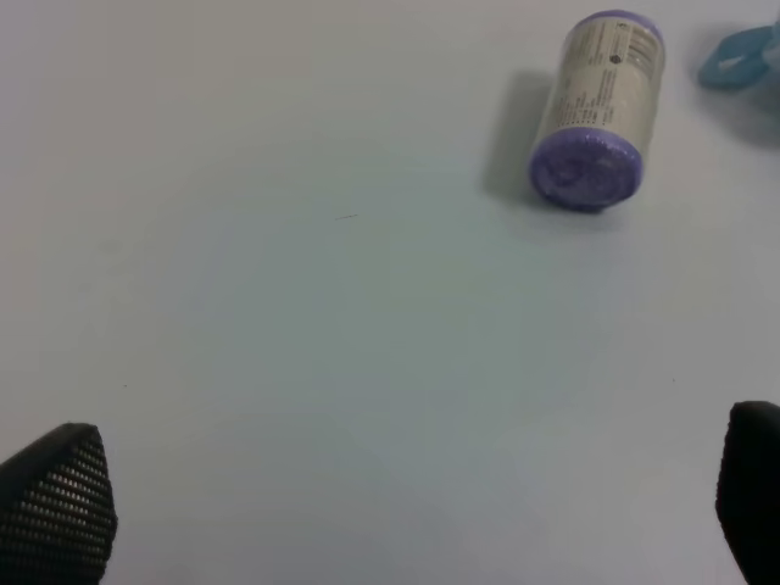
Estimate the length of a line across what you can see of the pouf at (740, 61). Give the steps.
Real span ~ 3.5 cm
Edges: (735, 34), (746, 87)
Apparent span = sqrt((746 - 735)**2 + (87 - 34)**2) = 54 px
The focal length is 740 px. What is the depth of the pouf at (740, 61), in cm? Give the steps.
Depth = focal length * real span / apparent span = 740 * 3.5 / 54 = 48.0 cm
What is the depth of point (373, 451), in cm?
37.7
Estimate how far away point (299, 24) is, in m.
0.56
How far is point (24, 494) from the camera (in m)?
0.10
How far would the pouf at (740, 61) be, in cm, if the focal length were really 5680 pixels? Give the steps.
Depth = focal length * real span / apparent span = 5680 * 3.5 / 54 = 368.1 cm
